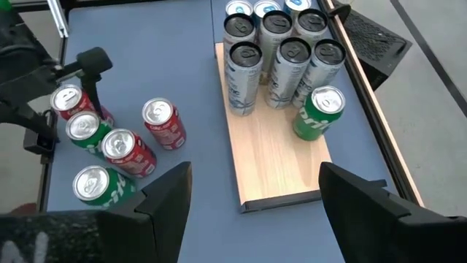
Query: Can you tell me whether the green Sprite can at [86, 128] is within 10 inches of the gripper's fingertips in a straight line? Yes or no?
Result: No
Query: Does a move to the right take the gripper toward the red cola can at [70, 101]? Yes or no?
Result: No
